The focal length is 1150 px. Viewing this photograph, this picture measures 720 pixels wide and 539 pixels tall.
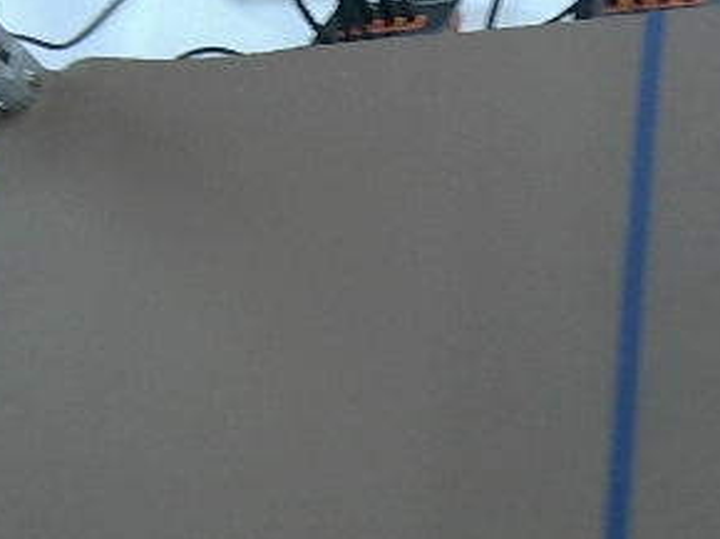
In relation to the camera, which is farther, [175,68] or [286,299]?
[175,68]

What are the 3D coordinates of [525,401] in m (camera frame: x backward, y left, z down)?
(-0.535, -0.078, 0.062)

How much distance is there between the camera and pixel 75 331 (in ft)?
2.02

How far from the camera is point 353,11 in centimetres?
74.1

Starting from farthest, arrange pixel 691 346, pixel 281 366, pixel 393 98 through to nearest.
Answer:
pixel 393 98 > pixel 281 366 > pixel 691 346

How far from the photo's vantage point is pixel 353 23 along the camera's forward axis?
0.74m

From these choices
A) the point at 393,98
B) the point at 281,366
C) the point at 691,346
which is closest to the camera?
the point at 691,346

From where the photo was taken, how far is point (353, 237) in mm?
600

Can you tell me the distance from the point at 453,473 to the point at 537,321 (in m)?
0.08

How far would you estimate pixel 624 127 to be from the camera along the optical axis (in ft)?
1.90

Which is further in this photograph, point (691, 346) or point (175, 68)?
point (175, 68)

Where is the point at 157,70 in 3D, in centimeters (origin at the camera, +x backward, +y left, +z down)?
(-68.2, 11.8, -11.6)

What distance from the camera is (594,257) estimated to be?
0.55m

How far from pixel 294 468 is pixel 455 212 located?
154 mm

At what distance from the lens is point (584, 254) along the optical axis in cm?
55.7

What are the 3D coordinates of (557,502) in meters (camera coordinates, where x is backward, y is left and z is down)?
(-0.508, -0.089, 0.105)

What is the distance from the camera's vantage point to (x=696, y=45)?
0.60 m

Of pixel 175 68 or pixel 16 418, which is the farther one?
pixel 175 68

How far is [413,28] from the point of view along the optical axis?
28.48 inches

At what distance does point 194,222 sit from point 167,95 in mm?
90

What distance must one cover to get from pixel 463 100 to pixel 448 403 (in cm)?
17.0

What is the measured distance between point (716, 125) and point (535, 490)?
21.3cm

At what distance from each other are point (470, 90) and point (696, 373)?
19.7 centimetres
